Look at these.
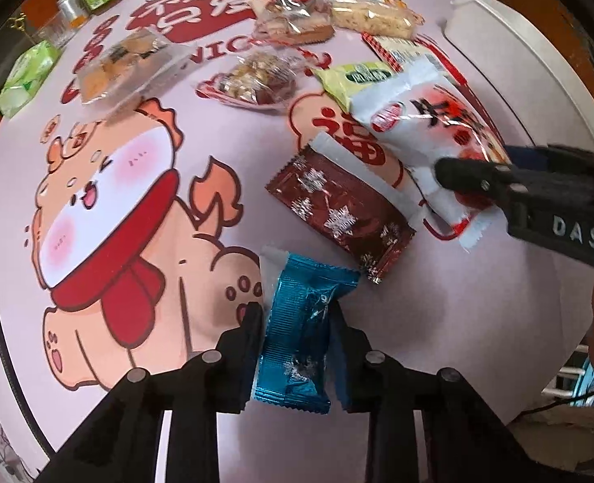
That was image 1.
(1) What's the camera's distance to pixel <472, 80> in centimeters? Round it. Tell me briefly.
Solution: I'd estimate 18 centimetres.
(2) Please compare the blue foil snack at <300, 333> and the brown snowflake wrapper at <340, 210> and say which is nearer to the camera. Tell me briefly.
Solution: The blue foil snack, I think.
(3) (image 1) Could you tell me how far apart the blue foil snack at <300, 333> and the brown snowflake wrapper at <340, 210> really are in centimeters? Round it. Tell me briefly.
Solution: Roughly 7 centimetres in a straight line.
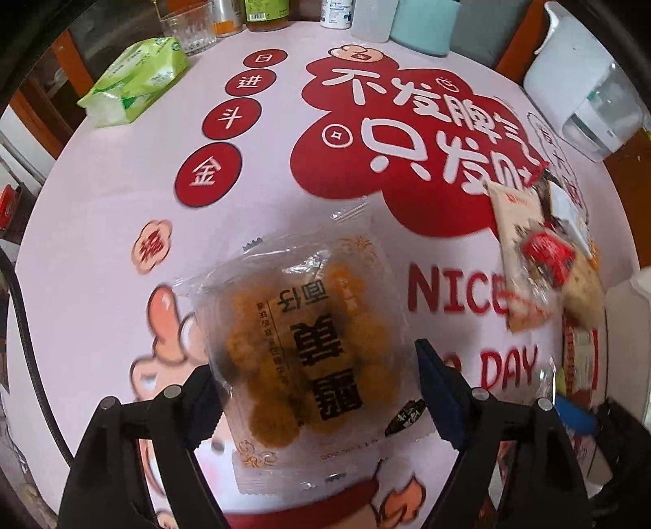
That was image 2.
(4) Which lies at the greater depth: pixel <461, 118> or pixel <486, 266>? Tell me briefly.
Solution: The more distant is pixel <461, 118>.
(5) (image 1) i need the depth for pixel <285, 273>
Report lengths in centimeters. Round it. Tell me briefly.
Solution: The camera is 11 centimetres from pixel <285, 273>.
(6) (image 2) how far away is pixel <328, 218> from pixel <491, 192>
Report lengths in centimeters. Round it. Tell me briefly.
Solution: Close to 14 centimetres.
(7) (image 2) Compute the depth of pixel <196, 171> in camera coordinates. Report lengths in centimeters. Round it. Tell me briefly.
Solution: The camera is 16 centimetres from pixel <196, 171>.
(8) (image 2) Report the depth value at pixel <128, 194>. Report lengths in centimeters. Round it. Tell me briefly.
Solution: It's 15 centimetres away.
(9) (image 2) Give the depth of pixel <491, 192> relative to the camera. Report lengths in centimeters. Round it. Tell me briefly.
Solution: Depth: 17 centimetres.
